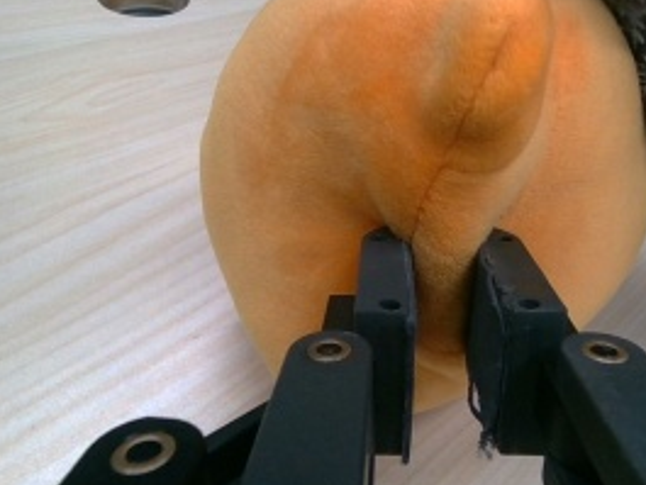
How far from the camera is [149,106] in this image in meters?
0.25

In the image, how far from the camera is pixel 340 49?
8.7 cm

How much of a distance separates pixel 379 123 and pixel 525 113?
2.3cm

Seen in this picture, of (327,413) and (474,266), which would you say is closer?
(327,413)

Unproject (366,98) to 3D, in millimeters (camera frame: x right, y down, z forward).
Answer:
(7, -24, 86)

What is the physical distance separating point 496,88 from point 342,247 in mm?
41

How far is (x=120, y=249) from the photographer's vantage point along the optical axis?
194 mm

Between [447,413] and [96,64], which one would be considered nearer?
[447,413]

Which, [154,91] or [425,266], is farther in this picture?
[154,91]

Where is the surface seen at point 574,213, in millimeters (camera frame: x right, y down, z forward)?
(50, -6, 99)

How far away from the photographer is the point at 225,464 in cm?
6.7

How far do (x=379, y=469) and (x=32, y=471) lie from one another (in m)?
0.09

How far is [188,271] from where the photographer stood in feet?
0.62

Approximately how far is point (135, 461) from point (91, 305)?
0.419 ft

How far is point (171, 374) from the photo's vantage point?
16.3cm

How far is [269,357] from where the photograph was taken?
12.8cm

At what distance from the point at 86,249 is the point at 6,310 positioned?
1.20 inches

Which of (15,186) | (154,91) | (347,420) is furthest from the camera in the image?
(154,91)

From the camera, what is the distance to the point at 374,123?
87 mm

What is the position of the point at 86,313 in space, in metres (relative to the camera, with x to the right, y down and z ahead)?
(-0.072, 0.022, 0.175)

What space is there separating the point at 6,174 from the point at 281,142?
16.1cm

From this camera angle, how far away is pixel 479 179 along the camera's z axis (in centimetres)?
8.5

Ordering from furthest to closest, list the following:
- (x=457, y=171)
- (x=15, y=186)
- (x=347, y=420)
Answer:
(x=15, y=186) → (x=457, y=171) → (x=347, y=420)
